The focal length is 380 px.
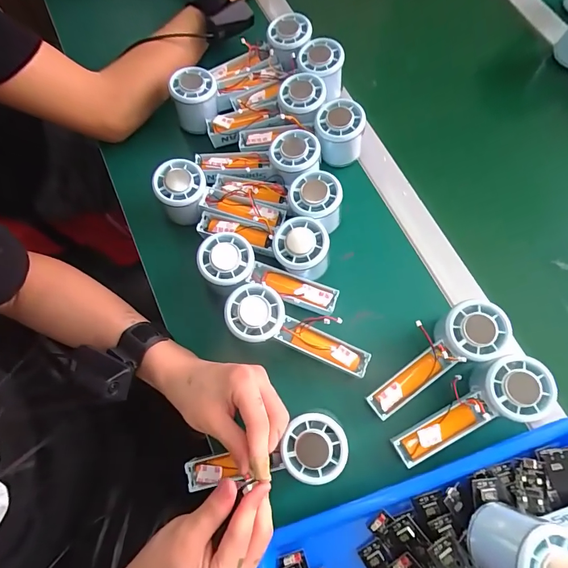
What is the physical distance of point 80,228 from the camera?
2.210ft

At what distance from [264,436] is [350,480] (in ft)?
0.435

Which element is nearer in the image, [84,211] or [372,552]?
[372,552]

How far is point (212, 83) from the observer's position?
46.8 cm

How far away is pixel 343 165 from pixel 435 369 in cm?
27.1

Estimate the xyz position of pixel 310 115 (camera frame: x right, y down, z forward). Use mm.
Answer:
(31, -201, 456)

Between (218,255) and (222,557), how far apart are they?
26.0 cm

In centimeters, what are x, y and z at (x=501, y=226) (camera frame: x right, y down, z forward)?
(70.8, -18.8, 125.1)

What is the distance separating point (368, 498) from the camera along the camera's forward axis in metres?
0.344

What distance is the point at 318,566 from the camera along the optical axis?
13.50 inches

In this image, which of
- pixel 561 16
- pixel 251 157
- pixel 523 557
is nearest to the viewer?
pixel 523 557

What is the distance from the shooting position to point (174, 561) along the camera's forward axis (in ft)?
0.968

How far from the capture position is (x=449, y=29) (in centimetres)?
111.8

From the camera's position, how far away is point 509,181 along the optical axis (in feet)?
4.256

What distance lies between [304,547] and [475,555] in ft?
0.470

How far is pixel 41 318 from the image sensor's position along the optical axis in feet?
1.335

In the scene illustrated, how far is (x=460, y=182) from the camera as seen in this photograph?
1.573 meters

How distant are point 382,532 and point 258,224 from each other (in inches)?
12.82

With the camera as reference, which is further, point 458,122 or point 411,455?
point 458,122

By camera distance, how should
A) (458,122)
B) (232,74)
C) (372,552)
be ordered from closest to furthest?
(372,552) → (232,74) → (458,122)

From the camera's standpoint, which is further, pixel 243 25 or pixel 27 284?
pixel 243 25

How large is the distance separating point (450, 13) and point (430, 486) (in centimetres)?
120.9

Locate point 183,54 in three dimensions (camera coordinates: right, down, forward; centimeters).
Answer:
(-13.2, -30.1, 50.5)
